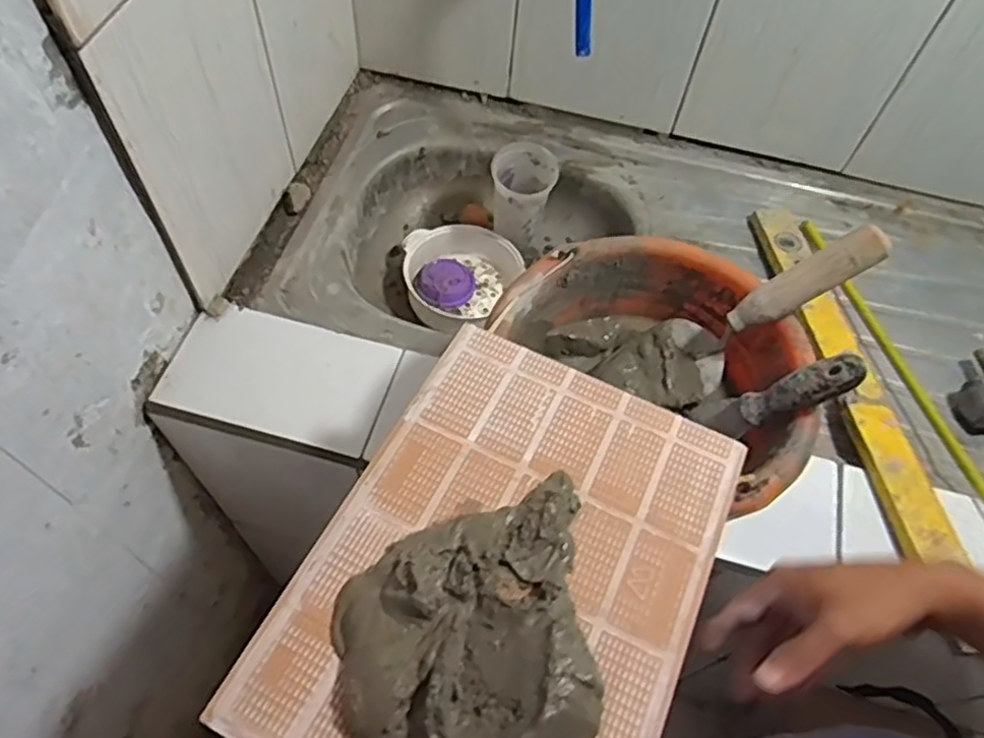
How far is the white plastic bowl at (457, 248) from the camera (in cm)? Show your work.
Edges: (401, 269), (525, 269)
True span ≈ 18.1 cm
Span in the image = 525 − 401 = 124 px
Focal length ≈ 700 px
Distance from the camera = focal length × true span / span in the image = 700 × 18.1 / 124 = 102.2 cm
